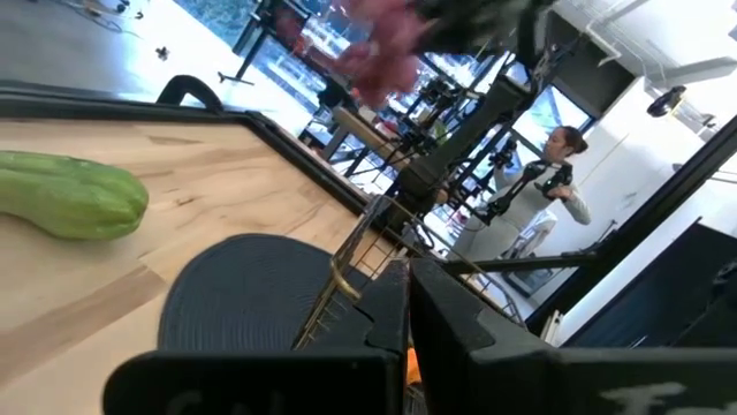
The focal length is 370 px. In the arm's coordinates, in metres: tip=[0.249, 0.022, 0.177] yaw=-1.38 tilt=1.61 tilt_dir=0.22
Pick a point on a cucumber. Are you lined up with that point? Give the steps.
Cucumber: at (81, 197)
Spot straight below the gripper: below the picture
Error right in the picture ≈ -0.159 m
Error up in the picture ≈ 0.152 m
Picture right, in the arm's axes = (cos(yaw), sin(yaw)) = (cos(-1.38), sin(-1.38)) = (0.190, -0.982)
Picture up, in the arm's axes = (-sin(yaw), cos(yaw)) = (0.982, 0.190)
Move = error right · picture right + error up · picture up = -0.159 · (0.190, -0.982) + 0.152 · (0.982, 0.190) = (0.119, 0.185) m
Target = tip + move = (0.249, 0.022) + (0.119, 0.185) = (0.368, 0.207) m
Length of the move = √(0.119² + 0.185²) = 0.220 m
Lined up (within 0.02 m)? 0.220 ≥ 0.02, so no
